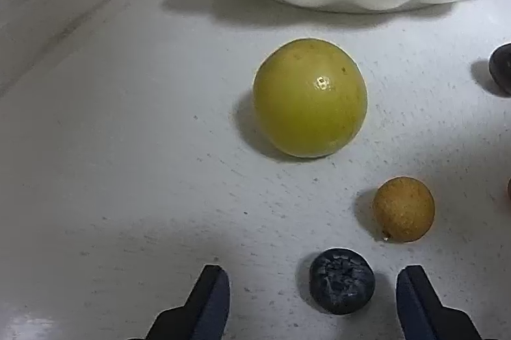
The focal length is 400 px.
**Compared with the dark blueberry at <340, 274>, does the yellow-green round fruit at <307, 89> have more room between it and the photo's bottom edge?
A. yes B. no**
A

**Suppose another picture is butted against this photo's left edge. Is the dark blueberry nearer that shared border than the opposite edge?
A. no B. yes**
A

